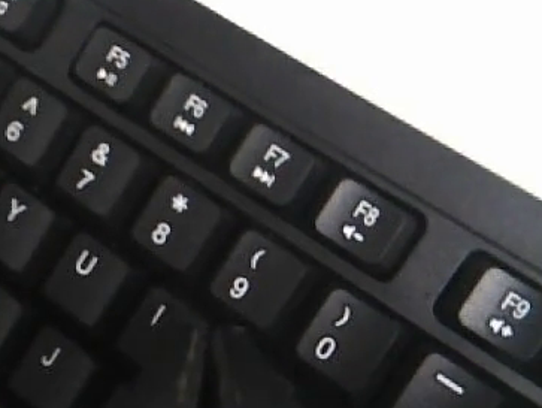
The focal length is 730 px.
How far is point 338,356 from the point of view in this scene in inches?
5.19

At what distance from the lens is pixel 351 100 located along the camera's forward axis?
0.14 meters

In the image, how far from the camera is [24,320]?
0.14m

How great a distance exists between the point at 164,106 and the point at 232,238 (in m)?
0.03

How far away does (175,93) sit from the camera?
0.467ft

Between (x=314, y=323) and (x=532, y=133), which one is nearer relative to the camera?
(x=314, y=323)

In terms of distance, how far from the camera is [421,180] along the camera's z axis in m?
0.14

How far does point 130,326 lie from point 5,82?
0.192ft

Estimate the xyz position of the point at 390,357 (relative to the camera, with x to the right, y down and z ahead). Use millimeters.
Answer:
(21, 27, 132)

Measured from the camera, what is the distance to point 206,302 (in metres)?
0.14

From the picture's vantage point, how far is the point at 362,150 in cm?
13.9

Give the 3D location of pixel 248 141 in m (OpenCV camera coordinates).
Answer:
(-0.004, -0.012, 0.139)

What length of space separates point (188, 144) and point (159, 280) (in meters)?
0.03

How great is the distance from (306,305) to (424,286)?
21 mm

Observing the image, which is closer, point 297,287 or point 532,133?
point 297,287

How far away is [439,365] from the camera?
0.13m

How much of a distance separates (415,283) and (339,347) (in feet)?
0.06

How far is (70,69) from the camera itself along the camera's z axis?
14.8 centimetres

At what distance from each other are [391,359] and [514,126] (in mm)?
57

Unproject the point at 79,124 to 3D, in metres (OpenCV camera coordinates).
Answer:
(-0.039, -0.016, 0.148)
